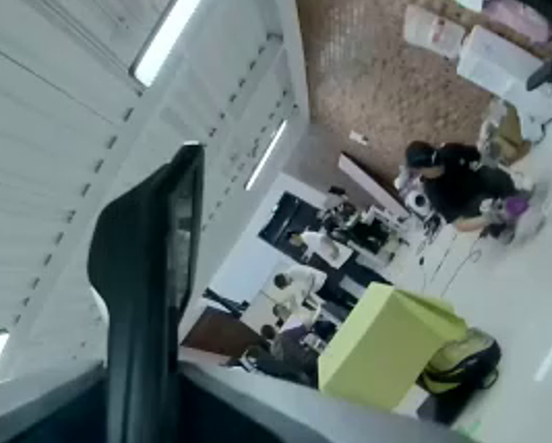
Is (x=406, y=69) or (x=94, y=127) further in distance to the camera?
(x=406, y=69)

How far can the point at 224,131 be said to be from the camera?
385.4 centimetres

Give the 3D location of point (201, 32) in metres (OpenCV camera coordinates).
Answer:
(-0.516, -1.590, 2.349)

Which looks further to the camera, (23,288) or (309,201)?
(309,201)

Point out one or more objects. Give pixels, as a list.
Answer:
- calculator (145, 315)

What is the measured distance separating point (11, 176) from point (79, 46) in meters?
1.00

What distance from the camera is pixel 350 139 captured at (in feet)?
19.33

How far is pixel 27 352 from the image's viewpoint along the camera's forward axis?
261.3 centimetres

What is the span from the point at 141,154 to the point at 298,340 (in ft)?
9.00

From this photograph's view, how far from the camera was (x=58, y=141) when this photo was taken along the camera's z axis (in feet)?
5.82

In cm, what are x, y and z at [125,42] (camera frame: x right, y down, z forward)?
(-99.2, -132.5, 188.0)

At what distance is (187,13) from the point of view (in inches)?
69.20

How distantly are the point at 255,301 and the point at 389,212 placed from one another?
12.257 feet

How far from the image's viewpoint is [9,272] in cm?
187.9

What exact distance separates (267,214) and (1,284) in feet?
25.96

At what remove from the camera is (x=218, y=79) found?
3.33 meters

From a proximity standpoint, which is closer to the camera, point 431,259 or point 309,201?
point 431,259

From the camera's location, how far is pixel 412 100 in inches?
148.84
